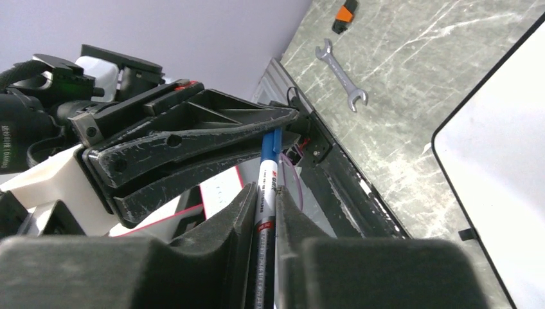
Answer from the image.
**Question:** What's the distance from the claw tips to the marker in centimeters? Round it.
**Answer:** ~6 centimetres

